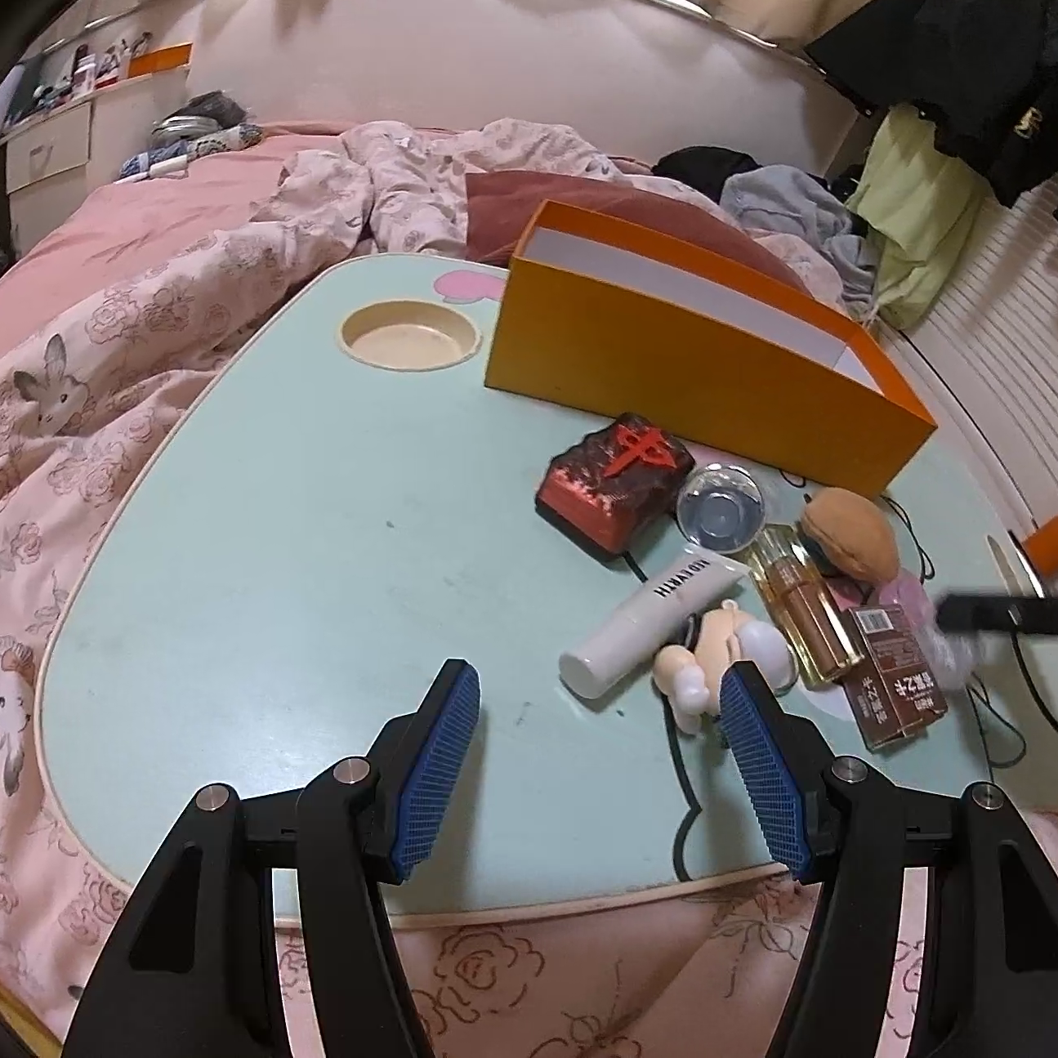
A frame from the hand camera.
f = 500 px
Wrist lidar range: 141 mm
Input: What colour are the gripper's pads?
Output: The gripper's pads are blue.
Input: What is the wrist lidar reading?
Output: The wrist lidar reads 141 mm.
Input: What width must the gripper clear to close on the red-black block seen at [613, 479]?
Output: approximately 3.8 cm
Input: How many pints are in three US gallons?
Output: There are 24 US pints in three US gallons.
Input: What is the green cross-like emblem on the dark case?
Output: The emblem is red, not green.
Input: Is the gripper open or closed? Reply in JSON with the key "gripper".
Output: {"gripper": "open"}
